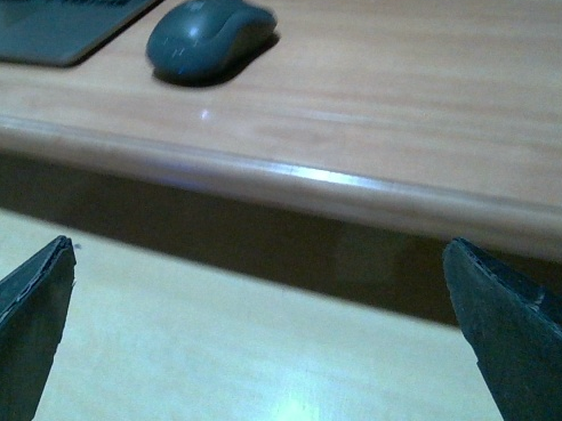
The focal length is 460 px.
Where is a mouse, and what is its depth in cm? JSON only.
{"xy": [209, 33], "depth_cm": 27.9}
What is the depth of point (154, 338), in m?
0.24
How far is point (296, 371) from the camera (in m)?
0.22
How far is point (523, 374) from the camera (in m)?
0.08
